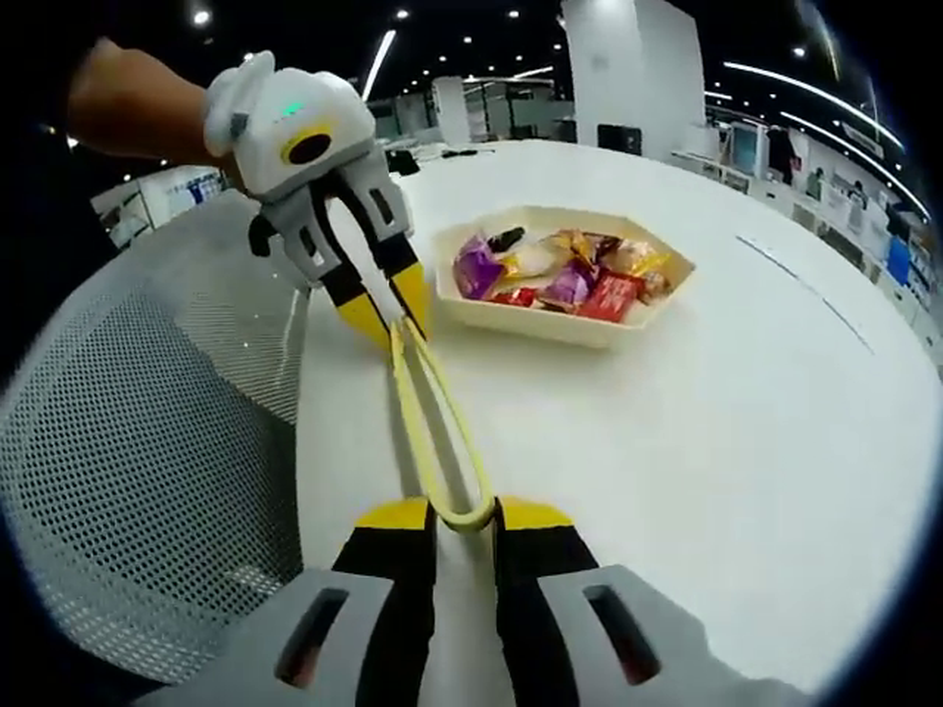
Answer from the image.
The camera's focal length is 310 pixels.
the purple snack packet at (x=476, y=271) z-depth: 8.4in
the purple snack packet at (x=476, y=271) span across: 1.4in
